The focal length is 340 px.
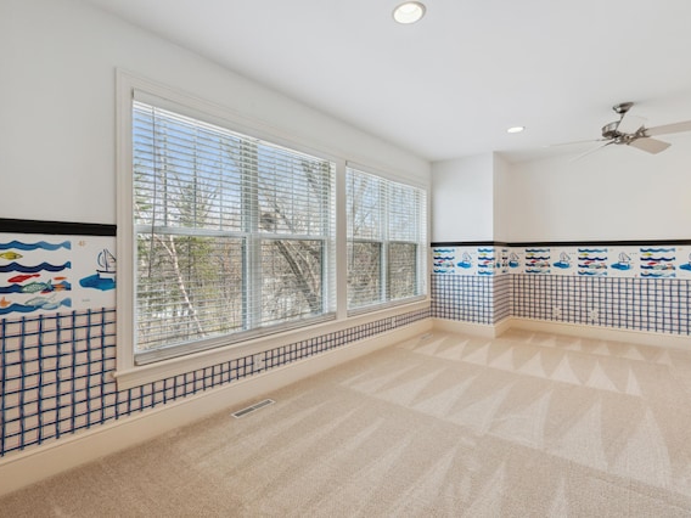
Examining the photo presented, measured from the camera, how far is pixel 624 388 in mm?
2911

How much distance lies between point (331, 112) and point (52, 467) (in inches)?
128

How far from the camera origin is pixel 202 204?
7.64 ft

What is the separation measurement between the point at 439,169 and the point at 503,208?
1055mm

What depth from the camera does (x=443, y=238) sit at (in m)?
4.96

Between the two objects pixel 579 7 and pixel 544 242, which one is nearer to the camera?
pixel 579 7

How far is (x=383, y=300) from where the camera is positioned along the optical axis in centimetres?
419

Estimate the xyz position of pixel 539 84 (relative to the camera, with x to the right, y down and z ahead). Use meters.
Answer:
(1.55, -1.40, 2.75)

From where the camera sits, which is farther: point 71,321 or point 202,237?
point 202,237

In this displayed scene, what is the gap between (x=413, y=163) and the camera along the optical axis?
15.3 ft

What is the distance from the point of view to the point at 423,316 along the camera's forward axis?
4.87 m

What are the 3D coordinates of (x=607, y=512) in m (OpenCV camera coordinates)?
(1.17, 1.13, 1.54)

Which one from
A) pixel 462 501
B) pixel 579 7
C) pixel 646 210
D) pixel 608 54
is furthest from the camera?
pixel 646 210

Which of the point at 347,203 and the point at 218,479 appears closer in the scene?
the point at 218,479

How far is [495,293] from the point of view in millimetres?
4678

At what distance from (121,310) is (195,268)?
1.73 feet

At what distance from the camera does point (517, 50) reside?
2286 millimetres

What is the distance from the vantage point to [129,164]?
197cm

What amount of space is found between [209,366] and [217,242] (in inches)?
34.9

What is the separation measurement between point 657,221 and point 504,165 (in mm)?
1900

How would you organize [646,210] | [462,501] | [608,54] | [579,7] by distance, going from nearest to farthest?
1. [462,501]
2. [579,7]
3. [608,54]
4. [646,210]

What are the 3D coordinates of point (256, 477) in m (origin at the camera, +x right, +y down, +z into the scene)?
(-0.47, 1.13, 1.73)

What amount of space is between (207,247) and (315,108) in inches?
66.8
